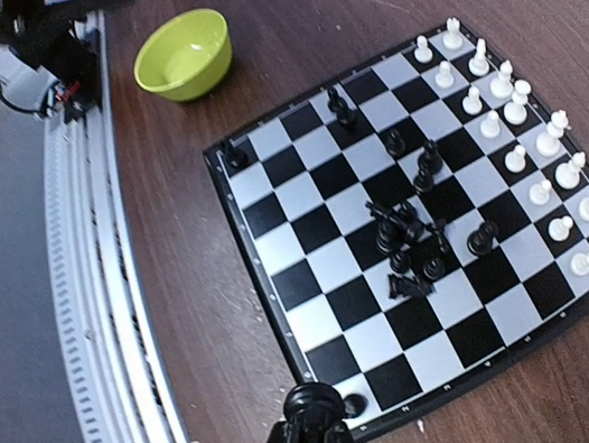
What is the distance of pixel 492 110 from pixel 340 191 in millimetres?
133

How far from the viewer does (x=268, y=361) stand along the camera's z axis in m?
0.282

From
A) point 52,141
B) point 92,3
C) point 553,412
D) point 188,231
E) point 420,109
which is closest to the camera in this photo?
point 92,3

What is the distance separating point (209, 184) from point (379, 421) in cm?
25.0

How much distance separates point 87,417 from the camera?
31.2 centimetres

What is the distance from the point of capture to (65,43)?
0.431m

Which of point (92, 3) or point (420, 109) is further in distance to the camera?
point (420, 109)

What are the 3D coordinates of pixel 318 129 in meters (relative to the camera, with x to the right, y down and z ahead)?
(0.020, -0.077, 0.315)

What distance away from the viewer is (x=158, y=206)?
1.192ft

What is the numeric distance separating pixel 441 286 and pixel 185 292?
21.3cm

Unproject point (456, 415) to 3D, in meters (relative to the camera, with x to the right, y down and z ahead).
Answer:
(0.114, 0.137, 0.228)

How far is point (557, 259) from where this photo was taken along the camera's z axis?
22.4cm

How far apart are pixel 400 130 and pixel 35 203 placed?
464mm

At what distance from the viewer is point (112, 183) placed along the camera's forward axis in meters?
0.397

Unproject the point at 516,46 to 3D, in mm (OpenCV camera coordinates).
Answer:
(215, -172, 300)

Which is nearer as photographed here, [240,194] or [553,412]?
[553,412]

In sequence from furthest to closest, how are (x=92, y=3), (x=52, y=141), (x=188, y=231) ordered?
1. (x=52, y=141)
2. (x=188, y=231)
3. (x=92, y=3)

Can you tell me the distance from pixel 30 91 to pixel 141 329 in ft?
1.722

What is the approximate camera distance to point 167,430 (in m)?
0.289

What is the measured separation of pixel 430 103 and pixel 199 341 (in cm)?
27.7

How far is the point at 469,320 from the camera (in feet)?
0.763

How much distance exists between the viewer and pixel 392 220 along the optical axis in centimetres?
26.0

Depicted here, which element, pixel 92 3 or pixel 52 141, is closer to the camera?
pixel 92 3
